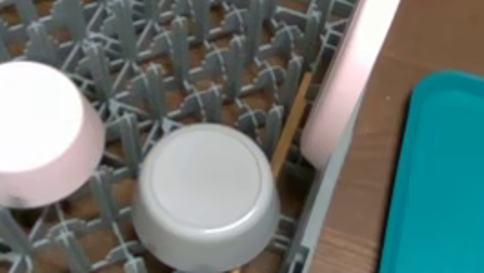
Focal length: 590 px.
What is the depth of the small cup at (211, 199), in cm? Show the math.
Physical size ≈ 10.3 cm
Opposite edges: (135, 199), (277, 199)
Apparent size = 277 - 135 = 142 px
Depth = focal length · physical size / apparent size = 590 · 10.3 / 142 = 42.8 cm
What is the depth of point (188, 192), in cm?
42.8
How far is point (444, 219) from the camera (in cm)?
54.6
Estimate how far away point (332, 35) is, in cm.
59.8
